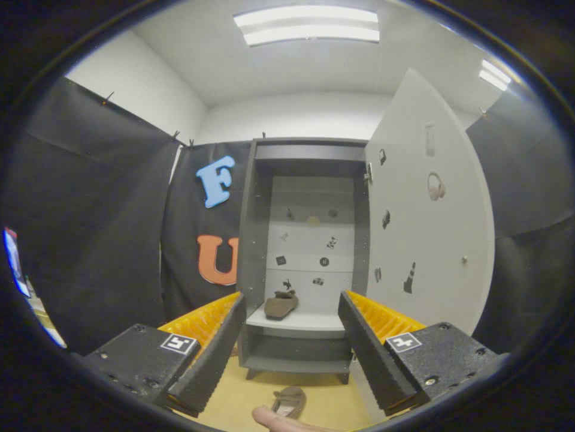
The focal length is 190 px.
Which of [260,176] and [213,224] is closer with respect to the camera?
[260,176]

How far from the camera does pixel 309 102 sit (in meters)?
1.456

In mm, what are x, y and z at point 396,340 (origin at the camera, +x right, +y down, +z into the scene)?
(54, 70, 62)

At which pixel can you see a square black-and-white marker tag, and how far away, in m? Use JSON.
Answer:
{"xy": [179, 344], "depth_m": 0.059}

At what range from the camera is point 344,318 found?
12.7cm

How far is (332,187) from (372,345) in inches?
31.14

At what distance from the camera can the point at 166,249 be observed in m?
1.015

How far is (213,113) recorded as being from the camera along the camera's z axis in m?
1.671

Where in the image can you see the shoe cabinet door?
[437,239]

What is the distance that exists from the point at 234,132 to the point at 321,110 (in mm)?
783

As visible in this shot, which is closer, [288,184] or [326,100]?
[288,184]

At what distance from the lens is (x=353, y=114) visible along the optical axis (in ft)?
4.373

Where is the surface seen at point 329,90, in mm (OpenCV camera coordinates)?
(414, -1409, 1469)

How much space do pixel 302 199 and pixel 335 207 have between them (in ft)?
0.469

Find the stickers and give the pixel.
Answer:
[409, 277]

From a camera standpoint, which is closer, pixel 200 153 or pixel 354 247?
pixel 354 247

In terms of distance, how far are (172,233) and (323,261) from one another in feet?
2.952

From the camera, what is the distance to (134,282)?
0.747 m

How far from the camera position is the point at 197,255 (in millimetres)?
1007

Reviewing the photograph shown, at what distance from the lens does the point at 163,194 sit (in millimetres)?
1042
